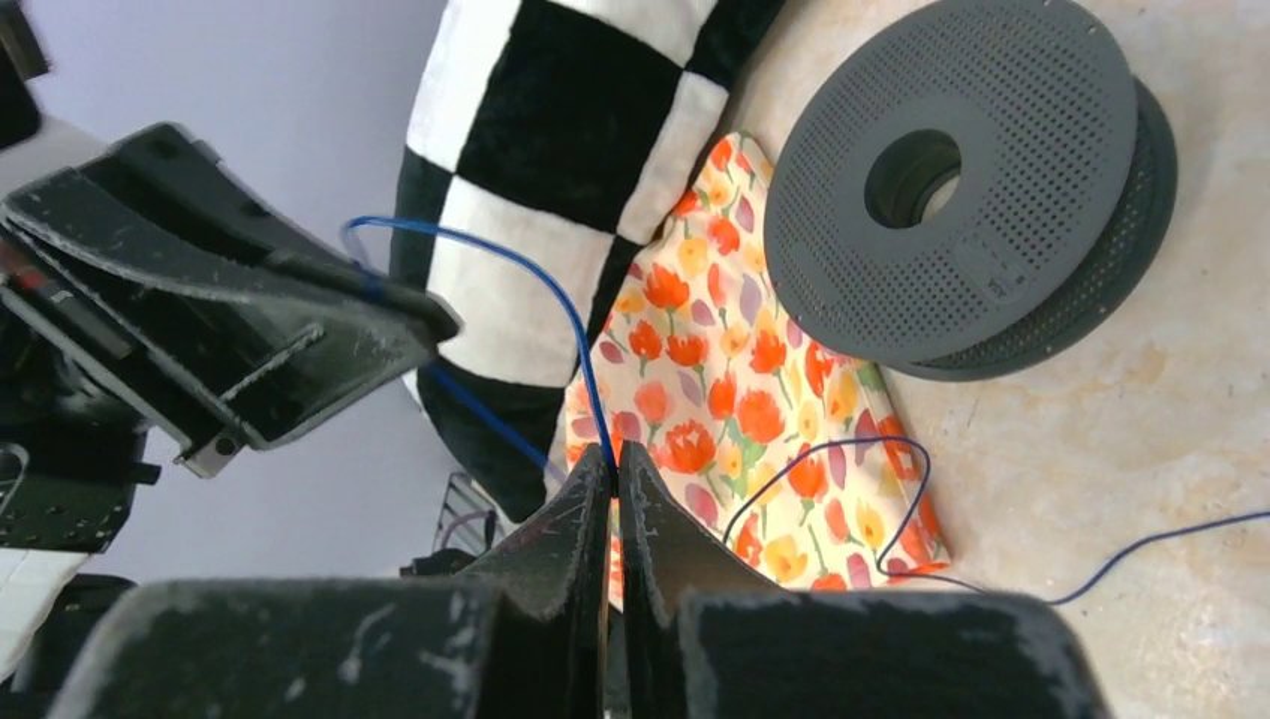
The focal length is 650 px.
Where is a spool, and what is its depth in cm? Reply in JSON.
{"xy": [977, 179], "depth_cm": 31.3}
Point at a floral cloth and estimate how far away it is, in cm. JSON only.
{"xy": [725, 390], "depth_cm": 49.7}
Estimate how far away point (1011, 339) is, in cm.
31.0
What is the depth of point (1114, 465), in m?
0.303
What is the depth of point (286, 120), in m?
0.707
